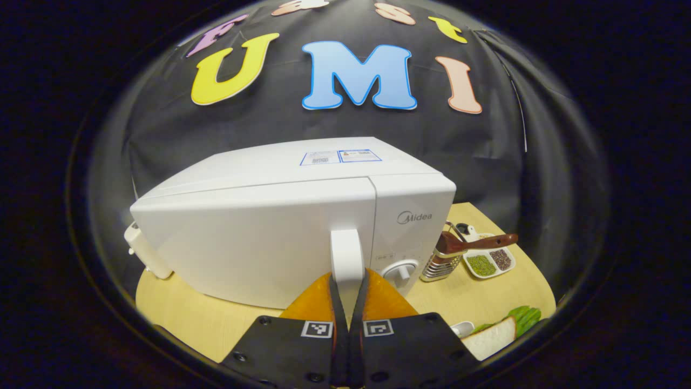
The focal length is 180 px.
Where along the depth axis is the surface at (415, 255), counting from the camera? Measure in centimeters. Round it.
17
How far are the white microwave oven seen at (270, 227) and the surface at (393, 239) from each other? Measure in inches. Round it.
4
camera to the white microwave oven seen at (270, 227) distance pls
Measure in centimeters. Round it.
13
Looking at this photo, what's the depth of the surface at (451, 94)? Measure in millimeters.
414
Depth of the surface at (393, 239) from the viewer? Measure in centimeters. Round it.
15
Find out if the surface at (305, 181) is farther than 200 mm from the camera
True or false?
False.
